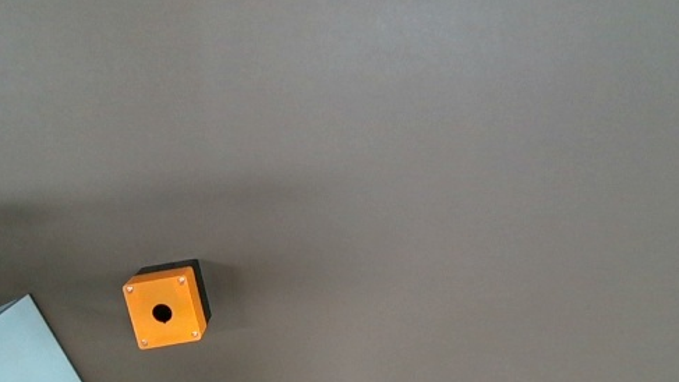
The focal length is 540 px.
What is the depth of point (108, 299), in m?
0.65
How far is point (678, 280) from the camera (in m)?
0.66
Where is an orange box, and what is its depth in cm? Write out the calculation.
Pixel: (166, 297)
Opposite edges: (129, 311), (206, 298)
Size in pixels = sqrt((206 - 129)**2 + (311 - 298)**2) = 78 px
True size ~ 8.5 cm
Depth = focal length * true size / size in pixels = 540 * 8.5 / 78 = 58.8 cm
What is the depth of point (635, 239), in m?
0.65
